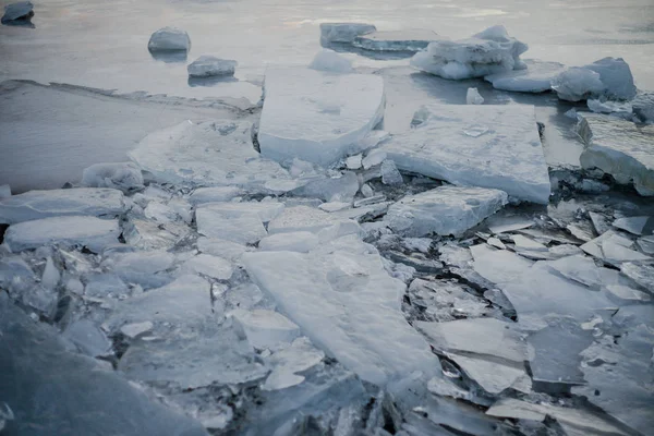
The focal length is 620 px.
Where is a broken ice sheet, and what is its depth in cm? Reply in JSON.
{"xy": [206, 156], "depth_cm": 373.3}
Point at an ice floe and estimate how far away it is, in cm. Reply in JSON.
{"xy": [475, 148], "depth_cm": 367.2}
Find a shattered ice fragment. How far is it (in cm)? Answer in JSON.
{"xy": [346, 307], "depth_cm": 251.0}
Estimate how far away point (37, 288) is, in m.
2.488
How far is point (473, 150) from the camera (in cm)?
364.8
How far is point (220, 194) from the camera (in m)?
3.325
